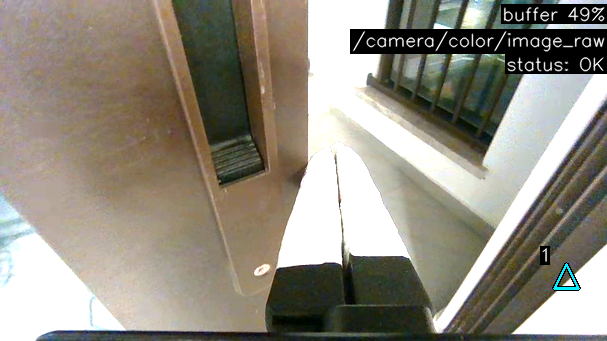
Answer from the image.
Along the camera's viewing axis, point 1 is 25 inches out.
